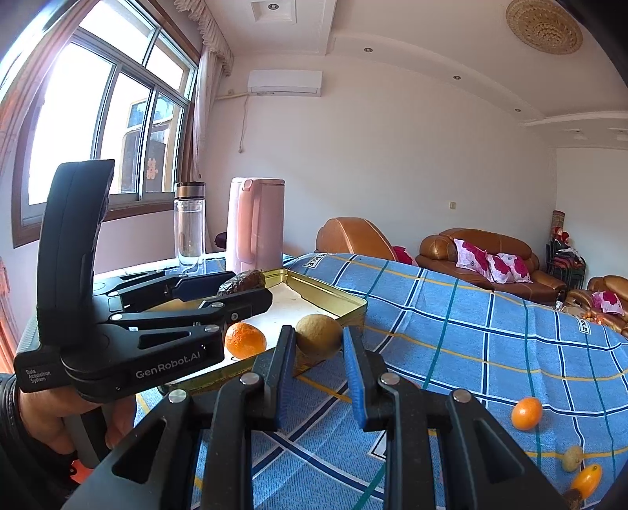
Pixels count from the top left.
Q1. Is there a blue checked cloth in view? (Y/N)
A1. Y.

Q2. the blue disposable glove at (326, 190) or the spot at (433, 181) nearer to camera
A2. Not in this picture.

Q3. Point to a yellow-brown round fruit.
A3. (318, 341)

